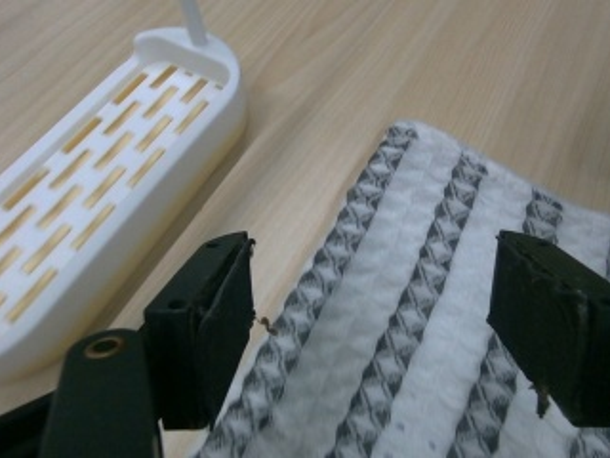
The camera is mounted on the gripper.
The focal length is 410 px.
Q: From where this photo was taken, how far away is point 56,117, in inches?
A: 8.1 in
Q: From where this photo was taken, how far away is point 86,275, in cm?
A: 14.5 cm
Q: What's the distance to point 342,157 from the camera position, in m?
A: 0.187 m
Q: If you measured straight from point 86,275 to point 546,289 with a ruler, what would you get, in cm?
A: 13.8 cm
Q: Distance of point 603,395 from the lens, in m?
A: 0.064 m
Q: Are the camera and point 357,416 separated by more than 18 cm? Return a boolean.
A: false
